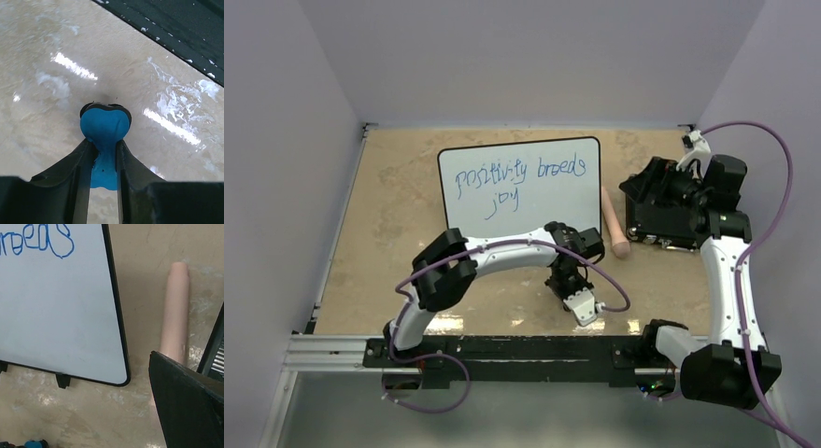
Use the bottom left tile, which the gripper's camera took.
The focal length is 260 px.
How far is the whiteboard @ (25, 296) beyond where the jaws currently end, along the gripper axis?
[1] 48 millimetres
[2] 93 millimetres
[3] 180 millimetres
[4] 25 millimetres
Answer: [3] 180 millimetres
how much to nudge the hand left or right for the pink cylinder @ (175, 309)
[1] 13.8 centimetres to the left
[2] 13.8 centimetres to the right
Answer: [2] 13.8 centimetres to the right
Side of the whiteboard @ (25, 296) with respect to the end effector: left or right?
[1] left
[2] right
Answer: [1] left
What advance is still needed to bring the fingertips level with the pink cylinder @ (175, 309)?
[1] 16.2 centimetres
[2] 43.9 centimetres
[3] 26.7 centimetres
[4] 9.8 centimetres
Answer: [1] 16.2 centimetres
